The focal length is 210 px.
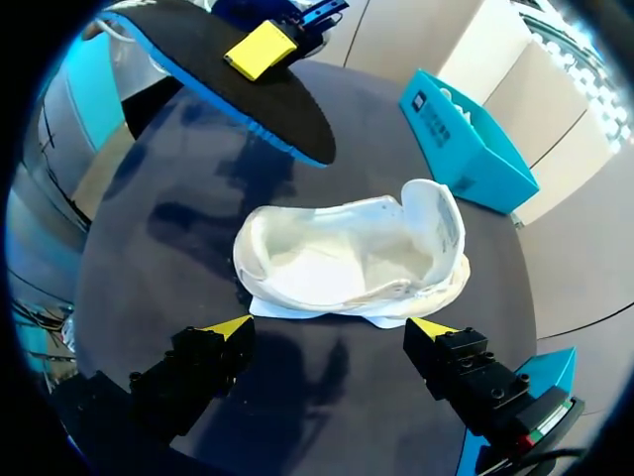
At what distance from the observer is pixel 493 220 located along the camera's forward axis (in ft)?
1.319

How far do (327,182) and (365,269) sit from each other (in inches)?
5.76

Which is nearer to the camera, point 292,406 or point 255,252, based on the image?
point 255,252

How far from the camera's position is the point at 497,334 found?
27.5 cm

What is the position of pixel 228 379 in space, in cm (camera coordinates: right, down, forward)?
(-4.3, 5.7, 6.7)

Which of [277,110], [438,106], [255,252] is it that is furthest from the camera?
[438,106]

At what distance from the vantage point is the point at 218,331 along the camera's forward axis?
8.0 cm

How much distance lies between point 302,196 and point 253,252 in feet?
0.587

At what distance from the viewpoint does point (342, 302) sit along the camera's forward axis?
5.75 inches

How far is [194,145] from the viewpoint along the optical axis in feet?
0.906

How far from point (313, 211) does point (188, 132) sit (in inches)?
13.09

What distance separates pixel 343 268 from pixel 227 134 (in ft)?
1.002

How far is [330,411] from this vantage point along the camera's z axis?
0.181m

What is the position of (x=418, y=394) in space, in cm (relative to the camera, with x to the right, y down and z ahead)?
(11.7, 20.0, 20.8)

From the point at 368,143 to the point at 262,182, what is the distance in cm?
22.6

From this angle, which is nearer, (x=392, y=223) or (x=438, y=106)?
(x=392, y=223)

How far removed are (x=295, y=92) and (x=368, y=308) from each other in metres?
0.165

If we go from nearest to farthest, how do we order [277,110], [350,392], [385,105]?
[277,110]
[350,392]
[385,105]

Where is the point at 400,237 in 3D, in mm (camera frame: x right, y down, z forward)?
(68, -7, 194)

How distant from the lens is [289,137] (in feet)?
0.273

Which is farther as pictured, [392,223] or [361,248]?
[361,248]

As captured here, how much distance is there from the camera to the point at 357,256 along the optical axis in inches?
8.89

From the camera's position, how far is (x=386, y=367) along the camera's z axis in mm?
217
